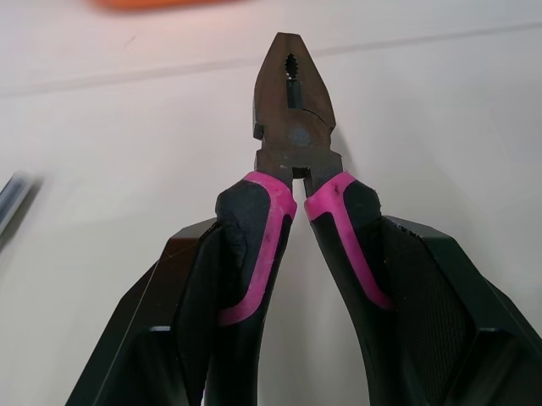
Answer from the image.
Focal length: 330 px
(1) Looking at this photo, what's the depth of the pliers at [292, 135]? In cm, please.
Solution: Roughly 11.4 cm from the viewpoint.
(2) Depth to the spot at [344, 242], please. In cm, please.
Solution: Depth: 8.8 cm.
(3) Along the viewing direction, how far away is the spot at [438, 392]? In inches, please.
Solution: Roughly 2.4 in from the viewpoint.
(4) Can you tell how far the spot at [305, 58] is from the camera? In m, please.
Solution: Depth: 0.135 m.
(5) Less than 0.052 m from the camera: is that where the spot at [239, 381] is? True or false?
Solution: false
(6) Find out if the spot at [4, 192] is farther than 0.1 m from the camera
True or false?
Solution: true
